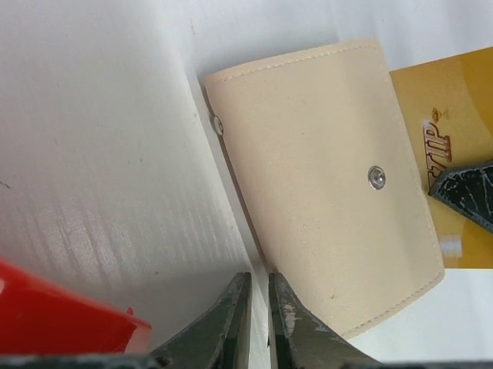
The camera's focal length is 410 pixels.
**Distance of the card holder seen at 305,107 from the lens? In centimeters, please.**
Depth: 14.2 centimeters.

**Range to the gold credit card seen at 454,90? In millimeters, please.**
Somewhere near 151 millimeters.

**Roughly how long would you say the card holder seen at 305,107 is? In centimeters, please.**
Probably 10.2 centimeters.

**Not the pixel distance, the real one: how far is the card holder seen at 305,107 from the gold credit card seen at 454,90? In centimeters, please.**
It comes to 5.7 centimeters.

